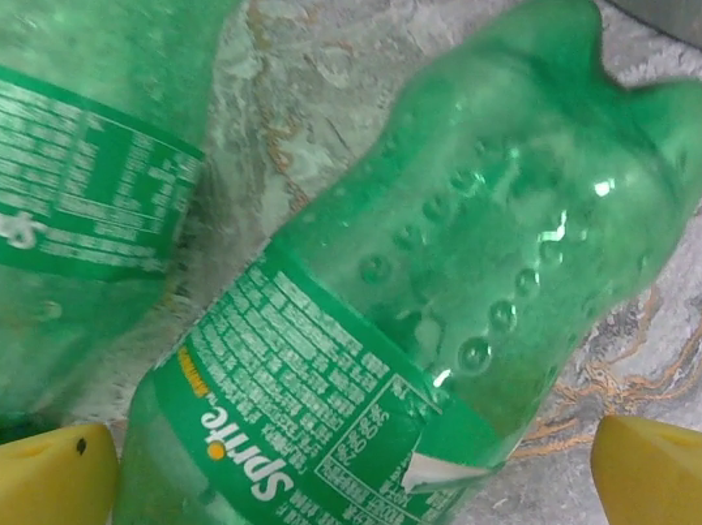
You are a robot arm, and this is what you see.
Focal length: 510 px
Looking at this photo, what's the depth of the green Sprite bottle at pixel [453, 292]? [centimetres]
7.5
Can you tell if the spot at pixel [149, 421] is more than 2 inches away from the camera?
yes
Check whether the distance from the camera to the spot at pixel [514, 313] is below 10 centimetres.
yes
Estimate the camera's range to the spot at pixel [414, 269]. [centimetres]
7.4
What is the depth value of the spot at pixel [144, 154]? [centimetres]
9.5
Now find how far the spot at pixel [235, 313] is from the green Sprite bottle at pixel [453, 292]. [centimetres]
3.2
